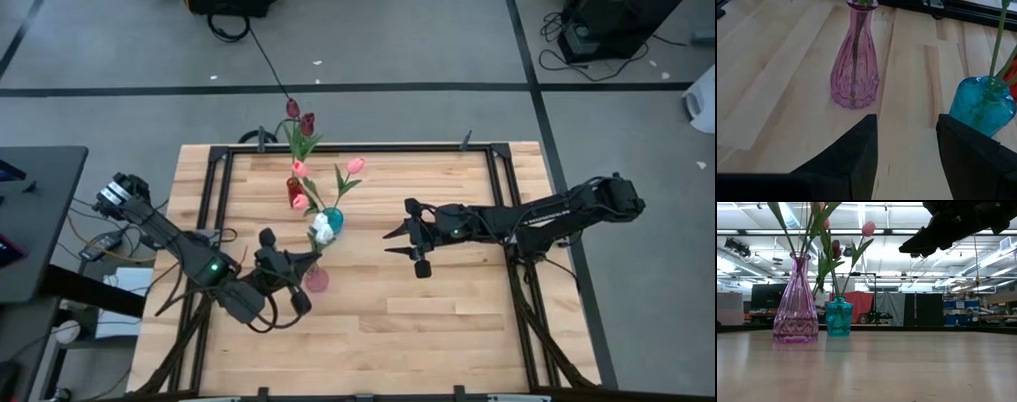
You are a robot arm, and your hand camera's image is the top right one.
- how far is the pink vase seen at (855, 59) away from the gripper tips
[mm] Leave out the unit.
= 204
